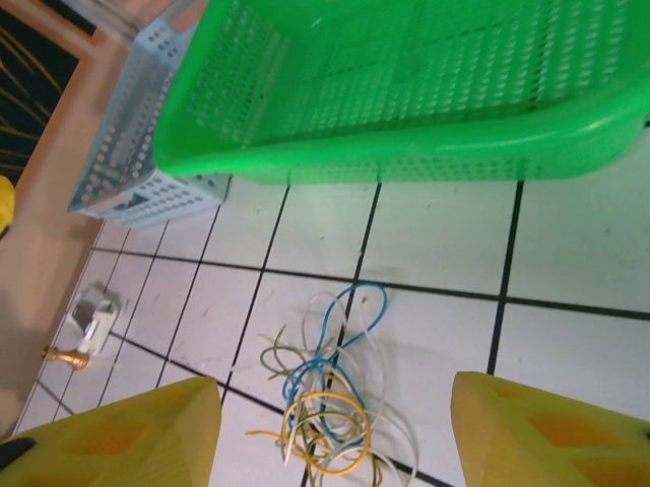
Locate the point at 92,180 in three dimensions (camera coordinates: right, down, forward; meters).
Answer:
(-0.292, -0.085, 0.502)

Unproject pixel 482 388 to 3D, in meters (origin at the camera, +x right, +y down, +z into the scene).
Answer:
(0.031, 0.028, 0.079)

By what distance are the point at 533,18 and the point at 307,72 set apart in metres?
0.215

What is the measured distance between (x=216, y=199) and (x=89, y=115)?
421 millimetres

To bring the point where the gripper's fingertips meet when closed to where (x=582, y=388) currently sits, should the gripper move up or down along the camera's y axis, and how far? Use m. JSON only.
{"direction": "down", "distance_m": 0.030}

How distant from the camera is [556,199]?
217 millimetres

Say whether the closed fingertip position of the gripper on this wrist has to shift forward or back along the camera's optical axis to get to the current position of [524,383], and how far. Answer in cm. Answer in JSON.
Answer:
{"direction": "forward", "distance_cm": 10.3}

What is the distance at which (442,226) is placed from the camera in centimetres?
25.5

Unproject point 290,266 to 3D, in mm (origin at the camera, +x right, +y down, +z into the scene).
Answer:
(-27, 15, 328)

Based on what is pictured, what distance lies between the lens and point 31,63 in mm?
609

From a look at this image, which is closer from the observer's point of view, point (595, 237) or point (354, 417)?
point (595, 237)

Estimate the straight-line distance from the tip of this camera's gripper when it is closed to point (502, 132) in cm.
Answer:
11.0

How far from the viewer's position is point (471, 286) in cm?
23.0

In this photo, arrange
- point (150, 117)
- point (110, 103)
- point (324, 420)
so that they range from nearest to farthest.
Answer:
point (324, 420)
point (110, 103)
point (150, 117)

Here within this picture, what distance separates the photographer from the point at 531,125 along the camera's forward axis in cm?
13.7

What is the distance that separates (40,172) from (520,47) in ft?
2.231

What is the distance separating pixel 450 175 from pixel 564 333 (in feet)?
0.336

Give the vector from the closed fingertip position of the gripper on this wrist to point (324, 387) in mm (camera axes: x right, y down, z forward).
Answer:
(-2, 55, 163)

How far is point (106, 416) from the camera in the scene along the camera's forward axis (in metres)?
0.072

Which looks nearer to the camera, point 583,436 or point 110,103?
point 583,436

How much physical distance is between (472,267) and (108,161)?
0.485 m

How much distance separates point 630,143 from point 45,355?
1.884ft

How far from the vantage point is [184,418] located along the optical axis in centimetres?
7.4

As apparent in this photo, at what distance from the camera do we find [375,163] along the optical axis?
0.235m

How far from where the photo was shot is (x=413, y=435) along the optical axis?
22.0cm

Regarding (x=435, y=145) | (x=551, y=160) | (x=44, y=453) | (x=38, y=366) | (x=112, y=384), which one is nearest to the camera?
(x=44, y=453)

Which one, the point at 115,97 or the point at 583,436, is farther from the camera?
the point at 115,97
